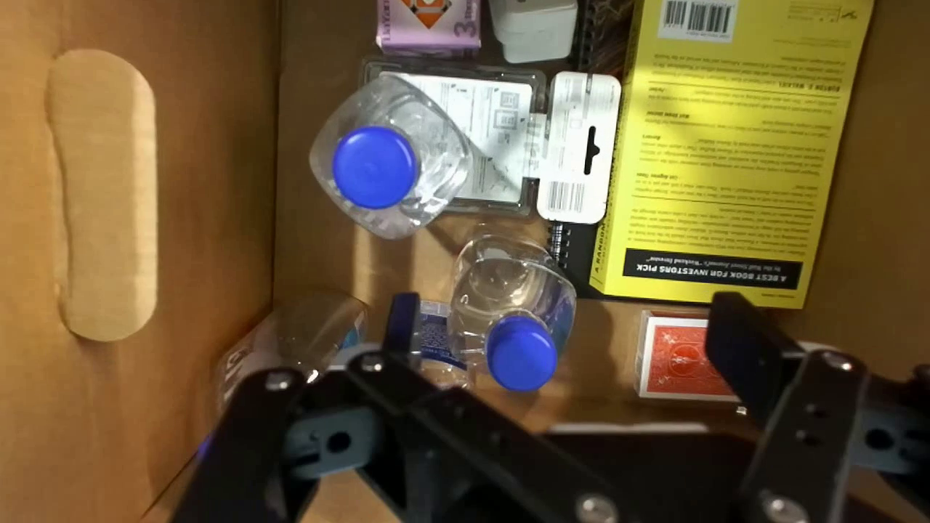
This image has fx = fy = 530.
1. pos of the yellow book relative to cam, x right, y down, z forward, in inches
[6.7, -4.5, 13.2]
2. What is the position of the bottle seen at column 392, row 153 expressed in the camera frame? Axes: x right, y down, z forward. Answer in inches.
[-1.0, -1.5, 7.3]
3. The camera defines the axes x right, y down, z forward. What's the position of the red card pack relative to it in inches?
[6.2, 3.4, 15.7]
